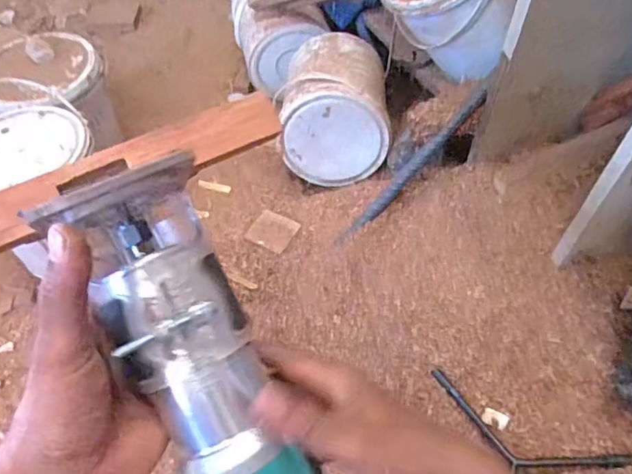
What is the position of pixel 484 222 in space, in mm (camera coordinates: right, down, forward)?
(239, -20, 745)

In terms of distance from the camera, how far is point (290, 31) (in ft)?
3.295

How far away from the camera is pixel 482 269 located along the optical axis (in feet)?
2.366

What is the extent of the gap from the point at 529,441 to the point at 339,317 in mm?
287

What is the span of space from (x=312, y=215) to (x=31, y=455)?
2.208 feet

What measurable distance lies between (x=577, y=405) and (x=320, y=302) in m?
0.363

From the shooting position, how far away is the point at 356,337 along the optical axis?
2.421ft

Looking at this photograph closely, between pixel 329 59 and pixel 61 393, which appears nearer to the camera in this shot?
pixel 61 393

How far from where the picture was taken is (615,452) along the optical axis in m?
0.615

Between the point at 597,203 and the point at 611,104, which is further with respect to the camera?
the point at 611,104

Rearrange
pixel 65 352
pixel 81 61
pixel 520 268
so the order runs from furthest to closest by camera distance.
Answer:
pixel 81 61 → pixel 520 268 → pixel 65 352

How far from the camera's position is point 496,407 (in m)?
0.678

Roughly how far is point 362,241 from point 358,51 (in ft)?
1.137

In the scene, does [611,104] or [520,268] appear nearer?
[520,268]

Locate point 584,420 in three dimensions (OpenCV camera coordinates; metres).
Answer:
(0.337, 0.230, 0.658)

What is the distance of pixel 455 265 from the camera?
738 mm

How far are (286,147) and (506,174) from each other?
346mm

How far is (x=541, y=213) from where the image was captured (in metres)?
0.740

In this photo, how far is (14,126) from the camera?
2.487 ft

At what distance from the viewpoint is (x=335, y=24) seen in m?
0.996

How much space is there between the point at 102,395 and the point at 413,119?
0.612 m

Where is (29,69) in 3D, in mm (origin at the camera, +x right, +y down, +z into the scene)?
(-467, -274, 871)

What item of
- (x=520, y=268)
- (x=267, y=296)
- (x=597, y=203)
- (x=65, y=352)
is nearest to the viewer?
(x=65, y=352)
